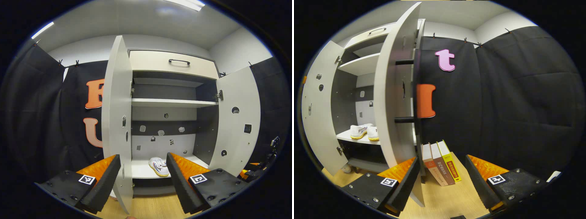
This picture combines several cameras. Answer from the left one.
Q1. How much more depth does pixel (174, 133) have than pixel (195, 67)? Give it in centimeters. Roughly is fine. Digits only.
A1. 27

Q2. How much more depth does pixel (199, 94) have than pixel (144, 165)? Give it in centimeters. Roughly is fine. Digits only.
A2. 11

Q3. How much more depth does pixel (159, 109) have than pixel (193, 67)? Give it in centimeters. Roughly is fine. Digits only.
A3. 25

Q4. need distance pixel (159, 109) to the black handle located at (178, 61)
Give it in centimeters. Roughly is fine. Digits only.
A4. 40

